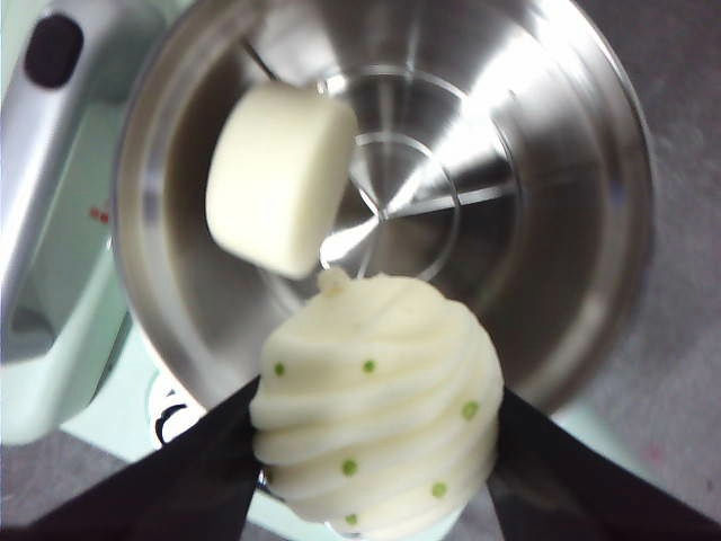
the smooth bun @ <278, 180> observed depth - 0.154 m
camera-to-spot at <303, 423> distance - 0.093 m
sensor-to-spot at <427, 437> distance - 0.091 m
the ridged bun @ <376, 402> distance from viewpoint - 0.091 m
farther from camera (the spot at <187, 58> vs the spot at <134, 74>) - the spot at <134, 74>
depth at the spot at <77, 443> - 0.314 m
